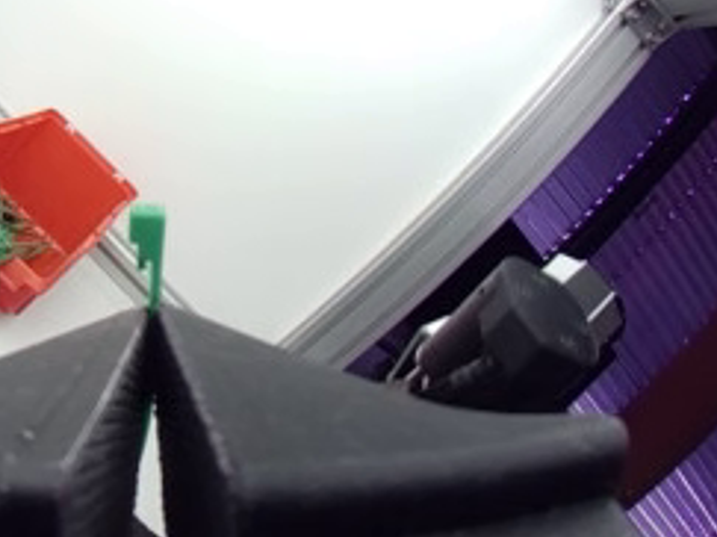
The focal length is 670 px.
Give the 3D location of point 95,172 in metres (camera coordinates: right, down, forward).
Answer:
(-0.292, -0.105, 0.701)

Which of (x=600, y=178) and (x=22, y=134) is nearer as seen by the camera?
(x=22, y=134)

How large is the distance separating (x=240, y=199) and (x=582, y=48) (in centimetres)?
48.7

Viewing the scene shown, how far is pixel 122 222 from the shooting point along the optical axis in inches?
32.57

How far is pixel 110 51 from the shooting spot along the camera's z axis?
78.5 centimetres

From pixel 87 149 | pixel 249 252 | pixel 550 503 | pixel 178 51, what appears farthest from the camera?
pixel 249 252

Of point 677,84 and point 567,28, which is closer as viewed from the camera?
point 567,28

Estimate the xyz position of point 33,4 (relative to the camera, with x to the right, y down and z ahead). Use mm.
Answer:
(-421, -348, 757)

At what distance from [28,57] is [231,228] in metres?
0.36

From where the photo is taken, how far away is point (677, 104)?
2.71 m

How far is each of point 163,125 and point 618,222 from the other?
2222 mm

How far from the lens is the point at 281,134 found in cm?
83.0

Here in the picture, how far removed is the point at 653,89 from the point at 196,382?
303.1cm

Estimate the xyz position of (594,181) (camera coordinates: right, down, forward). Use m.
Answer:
(1.039, -0.324, 2.775)

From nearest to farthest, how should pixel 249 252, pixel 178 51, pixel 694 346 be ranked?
pixel 178 51
pixel 249 252
pixel 694 346

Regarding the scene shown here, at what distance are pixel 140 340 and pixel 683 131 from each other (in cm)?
293.5

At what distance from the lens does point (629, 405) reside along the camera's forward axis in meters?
2.68

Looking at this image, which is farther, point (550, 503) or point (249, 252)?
point (249, 252)

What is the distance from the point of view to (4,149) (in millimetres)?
590

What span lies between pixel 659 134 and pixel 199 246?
2468mm

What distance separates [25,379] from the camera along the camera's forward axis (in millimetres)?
62

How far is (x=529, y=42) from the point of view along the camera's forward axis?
0.83 meters

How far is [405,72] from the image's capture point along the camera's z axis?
822mm
